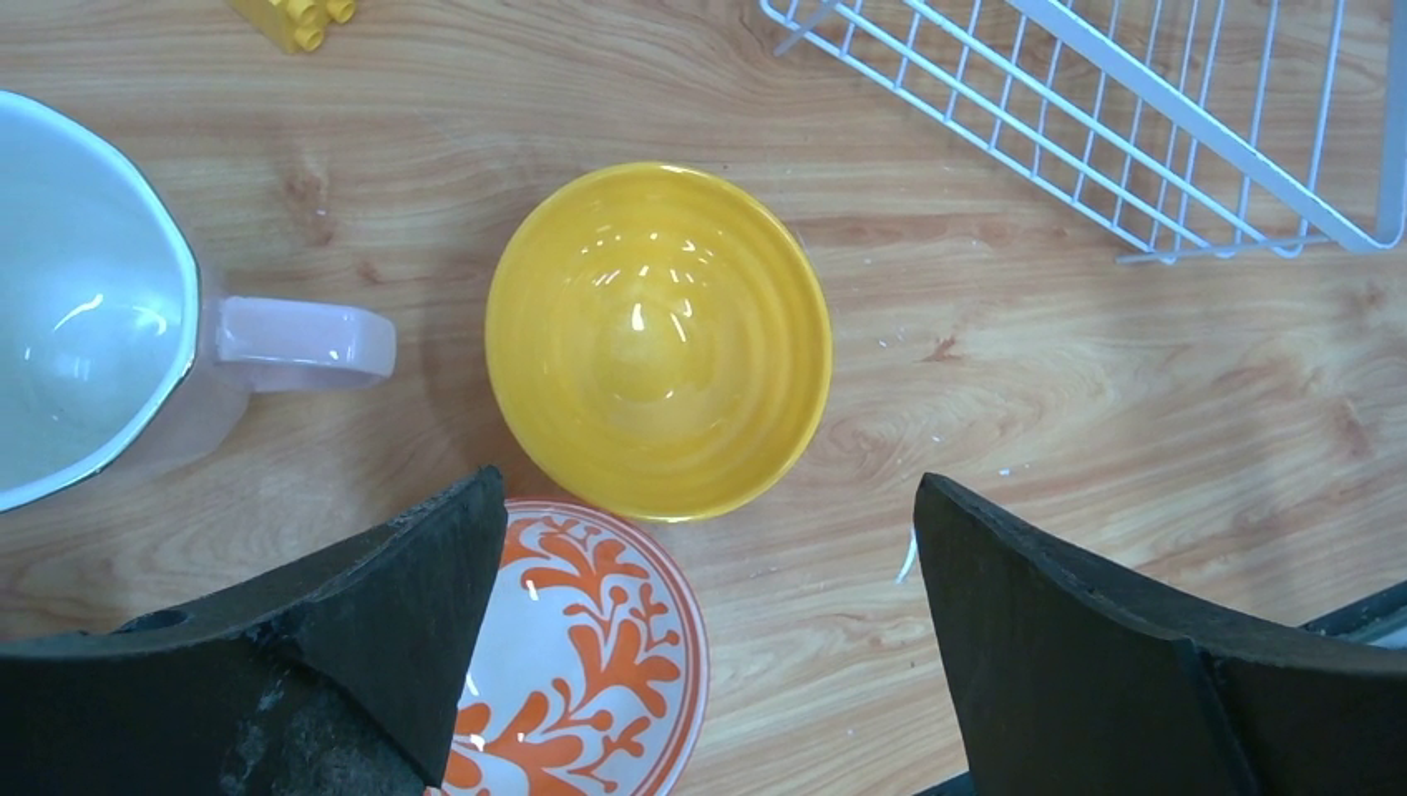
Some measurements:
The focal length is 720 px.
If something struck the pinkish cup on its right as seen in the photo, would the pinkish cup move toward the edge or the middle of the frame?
the edge
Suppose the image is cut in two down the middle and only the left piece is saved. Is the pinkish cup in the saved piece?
yes
